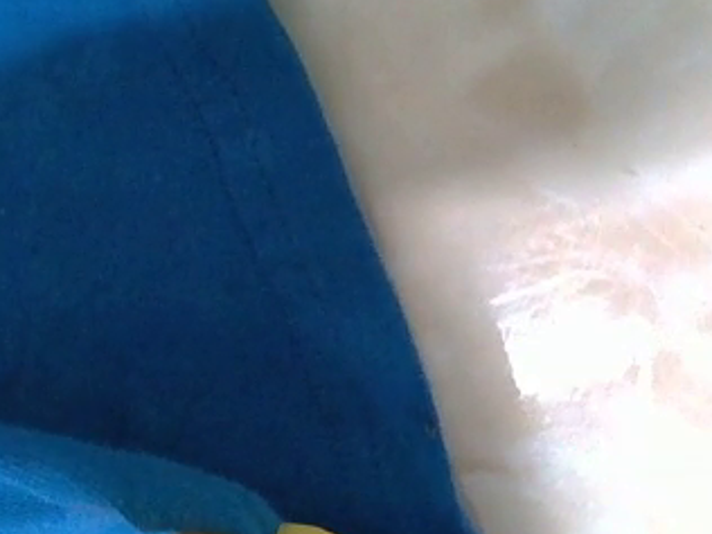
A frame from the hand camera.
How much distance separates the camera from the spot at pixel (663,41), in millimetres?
approximately 110 millimetres

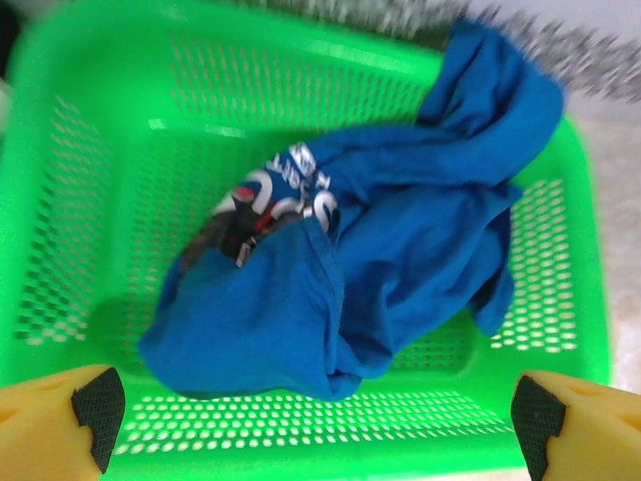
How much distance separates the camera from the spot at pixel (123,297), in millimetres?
approximately 273 millimetres

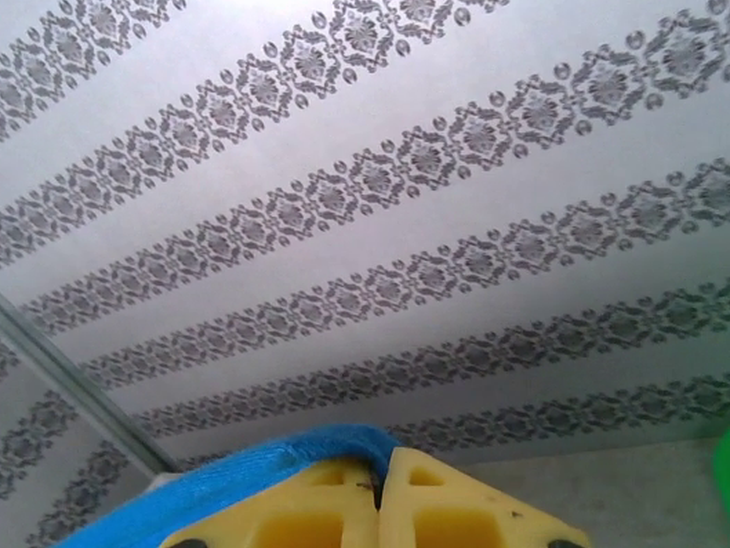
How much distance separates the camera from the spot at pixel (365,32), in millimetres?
approximately 493 millimetres

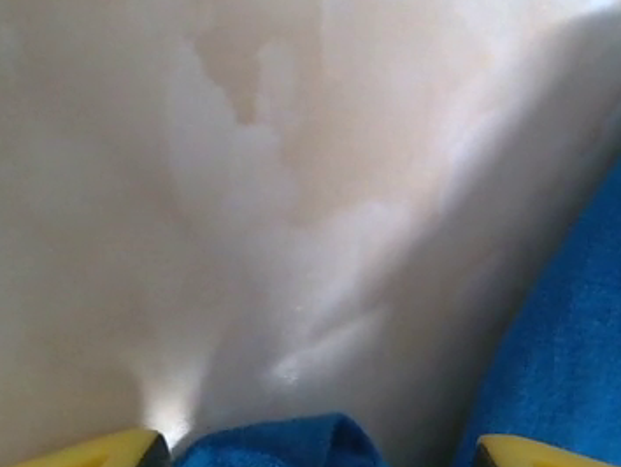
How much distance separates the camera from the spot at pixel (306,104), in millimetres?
approximately 99 millimetres

